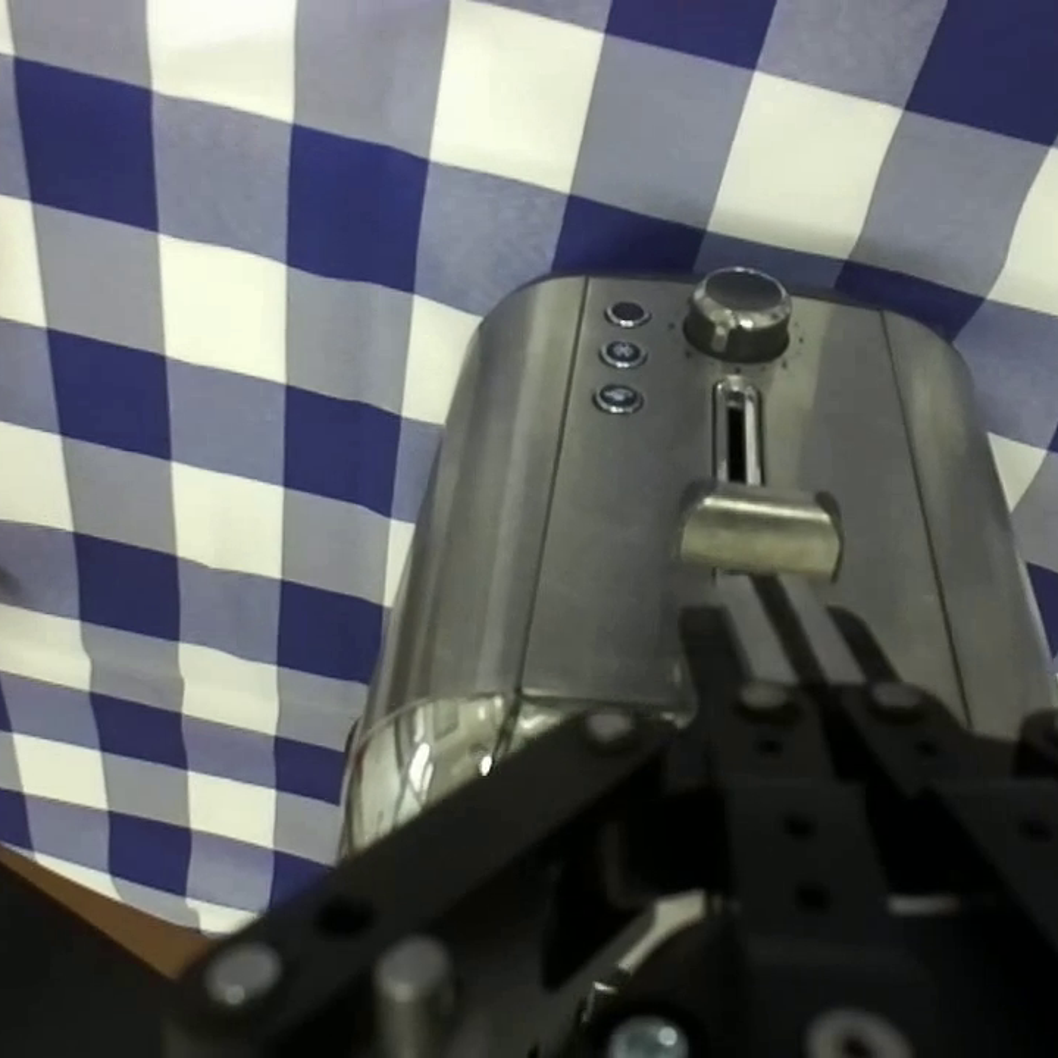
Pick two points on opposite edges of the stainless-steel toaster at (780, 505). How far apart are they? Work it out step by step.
Actual span ~ 14.1 cm
Endpoints: (406, 572), (994, 468)
Span in pixels = sqrt((994 - 406)**2 + (572 - 468)**2) = 597 px
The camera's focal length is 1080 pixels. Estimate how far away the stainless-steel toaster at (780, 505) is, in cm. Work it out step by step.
Distance from the camera = focal length * actual span / span in pixels = 1080 * 14.1 / 597 = 25.5 cm
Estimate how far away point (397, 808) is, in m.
0.213
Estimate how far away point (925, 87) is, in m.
0.281
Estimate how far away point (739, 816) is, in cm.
9.9
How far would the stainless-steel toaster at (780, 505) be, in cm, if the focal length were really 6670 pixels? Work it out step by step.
Distance from the camera = focal length * actual span / span in pixels = 6670 * 14.1 / 597 = 157.5 cm
